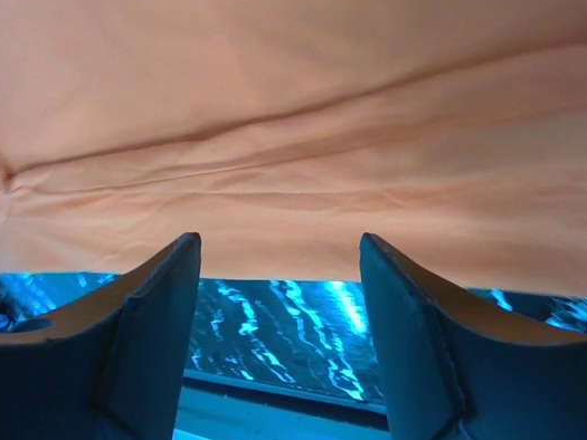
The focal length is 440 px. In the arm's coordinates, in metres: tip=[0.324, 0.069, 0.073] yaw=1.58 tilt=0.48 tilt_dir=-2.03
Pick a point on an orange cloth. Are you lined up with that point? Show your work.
Orange cloth: at (275, 84)
Going straight down, the gripper lands at: (336, 153)
Offset right in the image ~ -0.030 m
Offset up in the image ~ 0.026 m
Image right, in the arm's axes = (cos(yaw), sin(yaw)) = (cos(1.58), sin(1.58)) = (-0.009, 1.000)
Image up, in the arm's axes = (-sin(yaw), cos(yaw)) = (-1.000, -0.009)
Move = offset right * image right + offset up * image up = -0.030 * (-0.009, 1.000) + 0.026 * (-1.000, -0.009) = (-0.026, -0.030) m
Target = tip + move = (0.324, 0.069) + (-0.026, -0.030) = (0.298, 0.039) m
Length of the move = sqrt((-0.026)**2 + (-0.030)**2) = 0.040 m
Lined up (within 0.02 m)? 0.040 >= 0.02, so no
